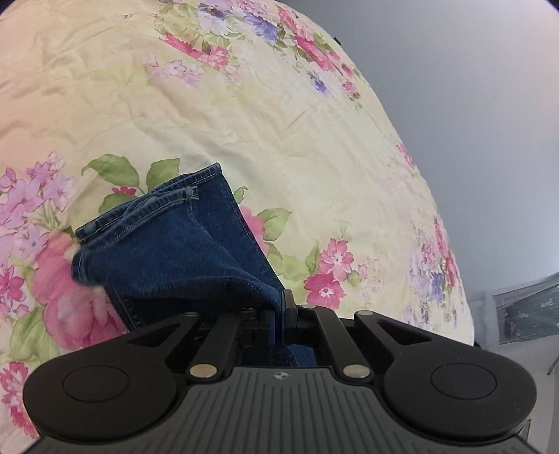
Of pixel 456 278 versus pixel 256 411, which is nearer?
pixel 256 411

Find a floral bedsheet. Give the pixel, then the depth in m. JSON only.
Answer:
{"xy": [244, 122], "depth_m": 0.362}

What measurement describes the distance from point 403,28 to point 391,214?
4.933 feet

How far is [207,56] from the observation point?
344 millimetres

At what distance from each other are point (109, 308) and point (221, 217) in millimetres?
161

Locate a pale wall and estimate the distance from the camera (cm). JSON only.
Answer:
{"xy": [471, 104], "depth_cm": 122.6}

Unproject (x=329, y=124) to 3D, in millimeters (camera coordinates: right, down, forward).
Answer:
(104, -234, 518)

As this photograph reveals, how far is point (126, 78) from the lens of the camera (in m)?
0.252

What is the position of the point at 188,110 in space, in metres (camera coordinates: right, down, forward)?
(-0.122, -0.164, 0.304)

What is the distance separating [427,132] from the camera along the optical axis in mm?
1525

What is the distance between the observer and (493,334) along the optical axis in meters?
2.209

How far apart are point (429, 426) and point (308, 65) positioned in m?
0.694

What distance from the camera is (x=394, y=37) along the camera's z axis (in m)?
1.230

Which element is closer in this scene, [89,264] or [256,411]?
[256,411]

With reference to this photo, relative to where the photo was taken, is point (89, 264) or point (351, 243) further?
point (351, 243)

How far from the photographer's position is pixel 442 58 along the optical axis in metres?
1.149

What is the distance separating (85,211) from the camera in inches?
8.02

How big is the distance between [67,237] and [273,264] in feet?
0.810

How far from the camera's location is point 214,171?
0.980ft
